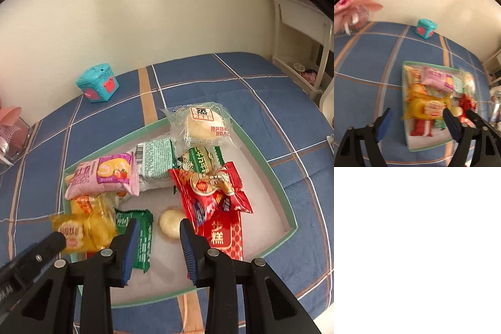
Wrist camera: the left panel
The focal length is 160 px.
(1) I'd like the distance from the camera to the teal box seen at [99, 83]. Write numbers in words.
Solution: Thirty-one centimetres
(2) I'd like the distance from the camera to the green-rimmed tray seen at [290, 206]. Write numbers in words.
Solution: Fourteen centimetres
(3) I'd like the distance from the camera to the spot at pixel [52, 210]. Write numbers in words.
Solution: Twenty-four centimetres
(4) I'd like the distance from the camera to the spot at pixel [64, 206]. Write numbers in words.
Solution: Twenty centimetres
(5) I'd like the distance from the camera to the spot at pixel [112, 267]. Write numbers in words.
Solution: Six centimetres
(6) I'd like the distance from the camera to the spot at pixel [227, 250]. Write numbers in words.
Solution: Fourteen centimetres
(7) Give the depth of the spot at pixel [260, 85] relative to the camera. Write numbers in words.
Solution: Twenty-eight centimetres
